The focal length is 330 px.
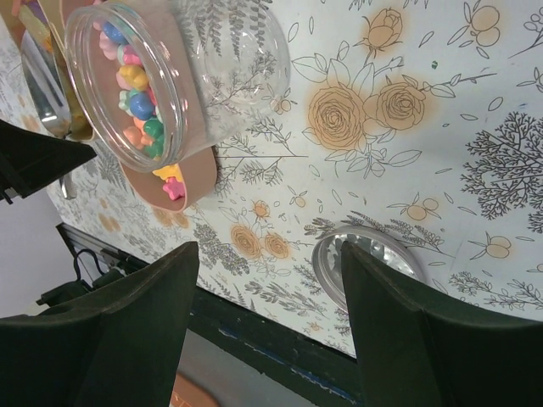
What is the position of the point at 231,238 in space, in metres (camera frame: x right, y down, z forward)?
(-0.043, 0.033, 0.353)

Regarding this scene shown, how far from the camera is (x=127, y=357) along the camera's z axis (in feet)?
0.26

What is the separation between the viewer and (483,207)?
0.18 metres

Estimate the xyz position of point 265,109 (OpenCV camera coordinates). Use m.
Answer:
(-0.005, -0.070, 0.241)

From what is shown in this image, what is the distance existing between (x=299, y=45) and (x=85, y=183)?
0.48 meters

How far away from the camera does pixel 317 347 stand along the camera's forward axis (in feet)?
1.18

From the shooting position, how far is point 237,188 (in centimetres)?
30.6

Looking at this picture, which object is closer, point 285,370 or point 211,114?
point 211,114

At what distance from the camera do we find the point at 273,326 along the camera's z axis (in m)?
0.40

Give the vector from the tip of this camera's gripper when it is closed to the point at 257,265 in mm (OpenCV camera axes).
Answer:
(-13, 42, 198)

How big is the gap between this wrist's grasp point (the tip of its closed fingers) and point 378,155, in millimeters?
100

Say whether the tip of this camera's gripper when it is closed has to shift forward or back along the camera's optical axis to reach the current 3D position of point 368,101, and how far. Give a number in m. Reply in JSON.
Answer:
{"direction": "forward", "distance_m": 0.042}

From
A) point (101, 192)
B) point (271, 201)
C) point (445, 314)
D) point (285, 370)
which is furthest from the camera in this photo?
point (101, 192)

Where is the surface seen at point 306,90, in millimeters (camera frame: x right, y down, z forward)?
(22, -75, 213)

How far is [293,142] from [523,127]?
13.4cm

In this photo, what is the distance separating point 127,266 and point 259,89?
0.49 metres

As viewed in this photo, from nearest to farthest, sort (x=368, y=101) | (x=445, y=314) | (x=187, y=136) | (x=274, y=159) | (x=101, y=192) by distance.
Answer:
(x=445, y=314) < (x=187, y=136) < (x=368, y=101) < (x=274, y=159) < (x=101, y=192)

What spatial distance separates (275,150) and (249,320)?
0.26m

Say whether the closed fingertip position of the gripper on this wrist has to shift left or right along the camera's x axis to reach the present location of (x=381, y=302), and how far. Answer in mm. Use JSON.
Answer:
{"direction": "right", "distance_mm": 32}

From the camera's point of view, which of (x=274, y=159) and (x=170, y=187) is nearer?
(x=274, y=159)

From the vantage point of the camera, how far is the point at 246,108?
0.25 meters

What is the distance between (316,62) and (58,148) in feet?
0.93

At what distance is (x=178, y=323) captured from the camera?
0.387 feet

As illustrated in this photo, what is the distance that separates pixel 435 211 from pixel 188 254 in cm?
14.8

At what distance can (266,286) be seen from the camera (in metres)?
0.36

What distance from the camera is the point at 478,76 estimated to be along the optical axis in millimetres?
154
